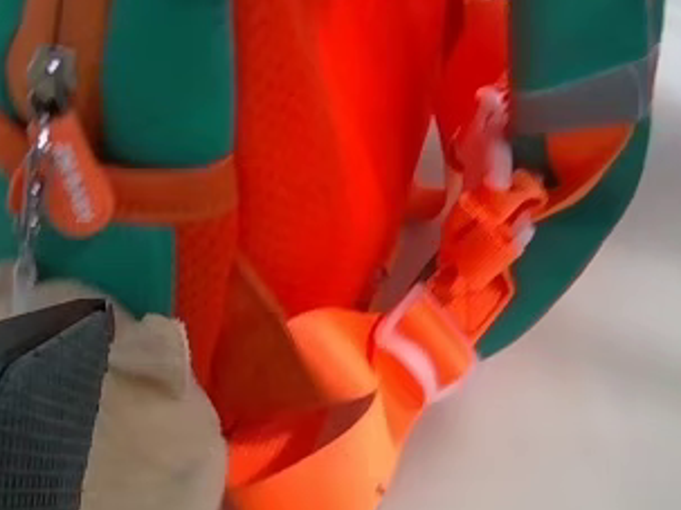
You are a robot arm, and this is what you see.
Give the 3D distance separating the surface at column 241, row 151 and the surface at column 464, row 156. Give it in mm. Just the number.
76
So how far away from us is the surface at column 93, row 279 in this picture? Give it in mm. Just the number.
157
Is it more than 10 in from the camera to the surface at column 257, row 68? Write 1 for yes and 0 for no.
0
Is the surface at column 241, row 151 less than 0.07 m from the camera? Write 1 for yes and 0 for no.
0
